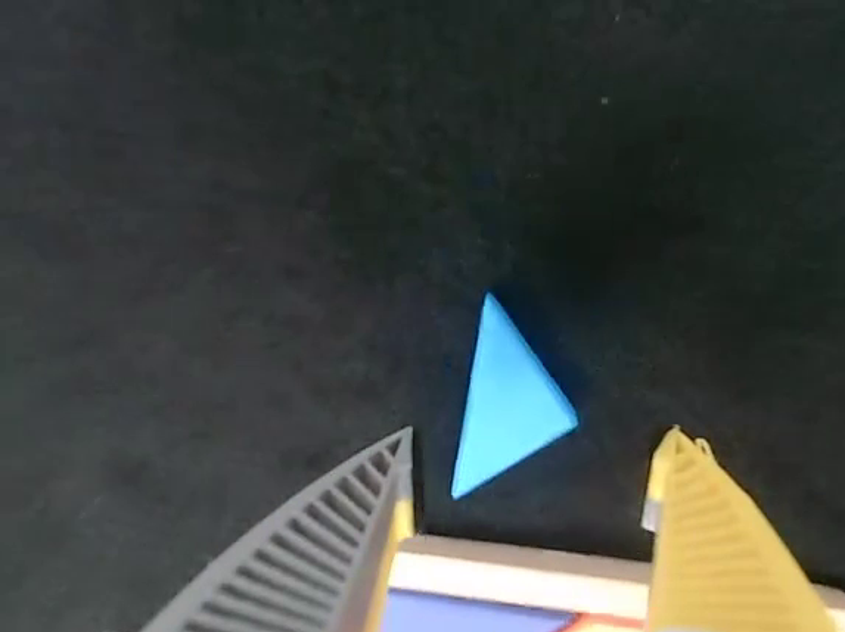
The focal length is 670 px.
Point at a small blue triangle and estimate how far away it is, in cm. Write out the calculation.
Pixel: (519, 411)
Edge pixels: (467, 395), (576, 414)
Size in the image = sqrt((576 - 467)^2 + (414 - 395)^2) = 111 px
Physical size: about 2.4 cm
Distance = focal length * physical size / size in the image = 670 * 2.4 / 111 = 14.5 cm
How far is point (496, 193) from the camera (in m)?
0.136
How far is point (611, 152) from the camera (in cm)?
13.3
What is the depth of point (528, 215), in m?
0.138
